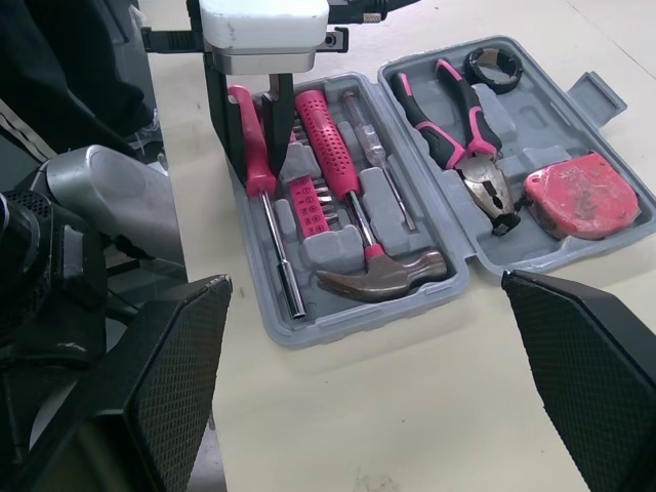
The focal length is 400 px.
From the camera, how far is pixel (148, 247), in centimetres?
44.0 cm.
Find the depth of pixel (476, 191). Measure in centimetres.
26.4 cm.
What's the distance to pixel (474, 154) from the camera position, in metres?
0.280 m.
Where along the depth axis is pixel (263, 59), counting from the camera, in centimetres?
16.0 cm.
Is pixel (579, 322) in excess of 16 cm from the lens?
No.
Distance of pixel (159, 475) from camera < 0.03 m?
No.
